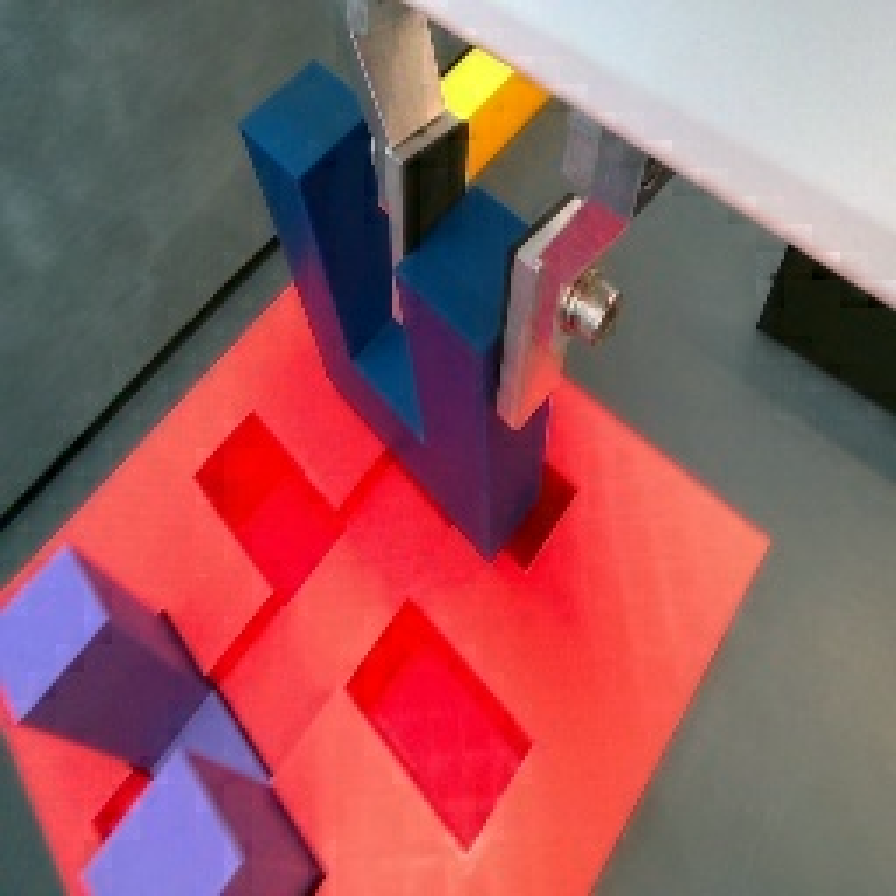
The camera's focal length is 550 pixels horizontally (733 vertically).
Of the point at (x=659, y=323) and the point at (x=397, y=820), the point at (x=397, y=820) is higher.
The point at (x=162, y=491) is 54 millimetres above the work surface.
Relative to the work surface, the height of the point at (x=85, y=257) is 50 millimetres.
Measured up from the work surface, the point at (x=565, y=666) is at 53 millimetres.
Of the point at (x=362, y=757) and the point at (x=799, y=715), the point at (x=799, y=715) is lower.
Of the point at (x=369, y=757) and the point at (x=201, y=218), the point at (x=369, y=757) is higher.
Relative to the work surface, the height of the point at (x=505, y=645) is 53 millimetres.
